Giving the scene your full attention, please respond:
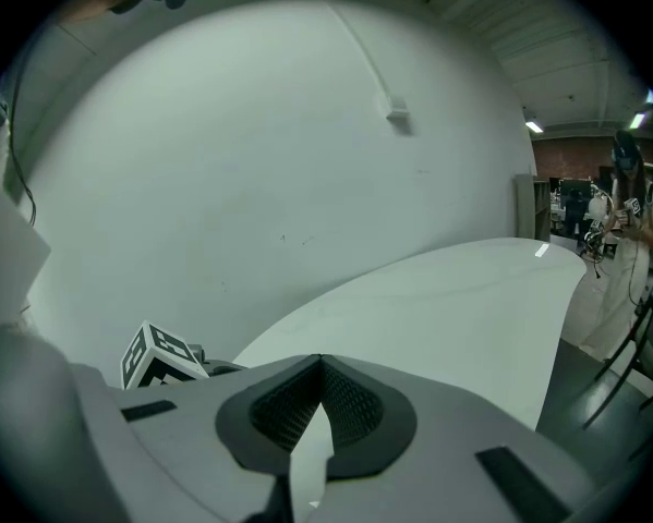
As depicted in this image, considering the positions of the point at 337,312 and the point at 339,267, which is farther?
the point at 339,267

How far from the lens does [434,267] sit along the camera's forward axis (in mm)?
486

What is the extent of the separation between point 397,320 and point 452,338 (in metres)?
0.116

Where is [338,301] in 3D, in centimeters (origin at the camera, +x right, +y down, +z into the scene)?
(3.5, 11.5, 46.6)

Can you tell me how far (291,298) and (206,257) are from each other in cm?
31.2

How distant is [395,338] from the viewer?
0.909ft

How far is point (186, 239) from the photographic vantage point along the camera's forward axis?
0.430m

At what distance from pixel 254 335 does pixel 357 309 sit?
1.310 ft

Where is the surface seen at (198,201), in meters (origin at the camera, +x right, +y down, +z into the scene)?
(-0.389, -0.192, 0.418)

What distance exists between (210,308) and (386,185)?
75.2 cm

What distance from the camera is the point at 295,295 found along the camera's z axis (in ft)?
1.805

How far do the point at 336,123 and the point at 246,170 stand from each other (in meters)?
0.325

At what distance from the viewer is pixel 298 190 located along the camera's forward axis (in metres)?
0.485

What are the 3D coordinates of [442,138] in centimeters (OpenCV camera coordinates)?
(50.3, -54.5, 55.2)

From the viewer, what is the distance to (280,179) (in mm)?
466

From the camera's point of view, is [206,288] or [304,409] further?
[206,288]

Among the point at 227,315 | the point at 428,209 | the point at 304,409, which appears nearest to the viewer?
the point at 304,409

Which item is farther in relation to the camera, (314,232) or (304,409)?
(314,232)

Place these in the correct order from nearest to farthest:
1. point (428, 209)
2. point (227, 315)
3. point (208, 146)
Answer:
point (208, 146) < point (227, 315) < point (428, 209)

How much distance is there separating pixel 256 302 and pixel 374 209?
1.689 feet

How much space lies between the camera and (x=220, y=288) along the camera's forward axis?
48.6cm

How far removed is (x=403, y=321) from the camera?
0.311 m

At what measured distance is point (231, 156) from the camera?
1.362 feet
